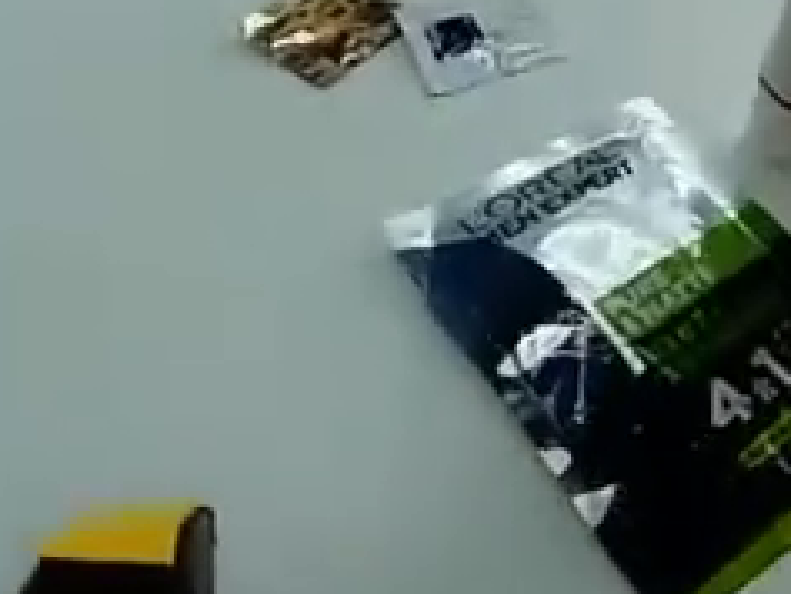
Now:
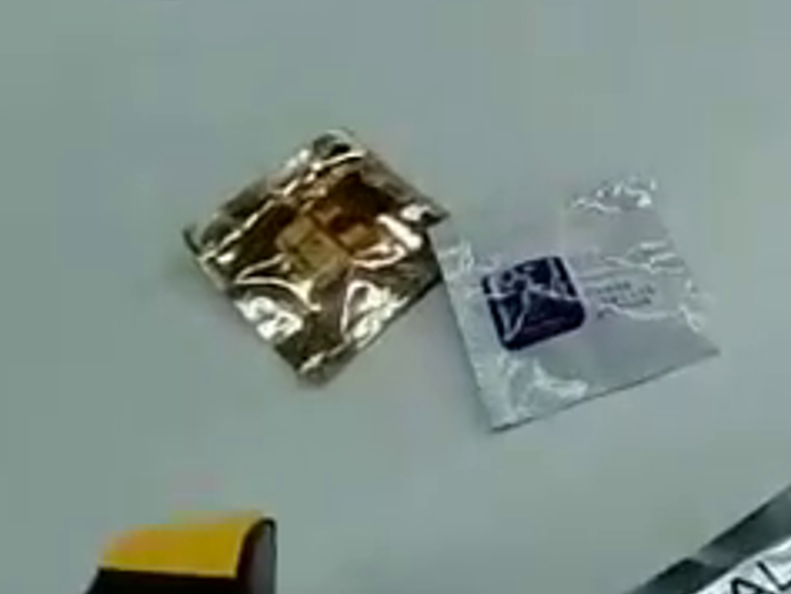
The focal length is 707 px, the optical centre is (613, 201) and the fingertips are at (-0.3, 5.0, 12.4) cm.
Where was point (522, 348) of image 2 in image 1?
[447, 56]
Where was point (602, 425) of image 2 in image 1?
[497, 92]
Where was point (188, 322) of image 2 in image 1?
[240, 70]
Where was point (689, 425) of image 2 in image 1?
[550, 89]
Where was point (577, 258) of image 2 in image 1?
[482, 16]
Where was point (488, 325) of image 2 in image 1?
[428, 49]
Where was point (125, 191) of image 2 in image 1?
[186, 15]
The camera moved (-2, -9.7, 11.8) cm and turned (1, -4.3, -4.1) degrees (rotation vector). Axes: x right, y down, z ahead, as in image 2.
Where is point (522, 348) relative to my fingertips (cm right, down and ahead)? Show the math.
In image 1: (447, 56)
Lens distortion: small
With the camera's turn undone = (447, 56) rotated by (-1, 4.3, 4.1) degrees = (513, 61)
Shift in y = 61 − 348 = -287 px
Pixels from centre = 61 − 201 = -140 px
Depth = (focal length × move down − pixels from centre × move ahead) / shift = (707 × (-9.7) − (-140) × 11.8) / (-287) = (-6857.9 − (-1652)) / (-287) = -5205.9 / (-287) = 18.1 cm
Right of the camera = (x − centre x) × depth / focal length = (522 − 613) × 18.1 / 707 = -2.3 cm
Down from the camera = (y − centre y) × depth / focal length = (348 − 201) × 18.1 / 707 = 3.8 cm
Offset = (right, down, depth) − fingertips = (-2.3, 3.8, 18.1) − (-0.3, 5.0, 12.4) = (-2.0, -1.2, 5.7) cm
Is that point where the fingertips would close? no
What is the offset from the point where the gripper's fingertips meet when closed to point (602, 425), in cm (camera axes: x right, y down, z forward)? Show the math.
In image 1: (497, 92)
Lens distortion: small
With the camera's turn undone = (497, 92) rotated by (-1, 4.3, 4.1) degrees = (559, 99)
Shift in y = 99 − 425 = -326 px
Pixels from centre = 99 − 201 = -102 px
Depth = (focal length × move down − pixels from centre × move ahead) / shift = (707 × (-9.7) − (-102) × 11.8) / (-326) = (-6857.9 − (-1203.6)) / (-326) = -5654.3 / (-326) = 17.3 cm
Right of the camera ≈ -0.3 cm
Down from the camera ≈ 5.7 cm
Offset = (right, down, depth) − fingertips = (-0.3, 5.7, 17.3) − (-0.3, 5.0, 12.4) = (0.0, 0.7, 4.9) cm
Is that point where the fingertips would close? no
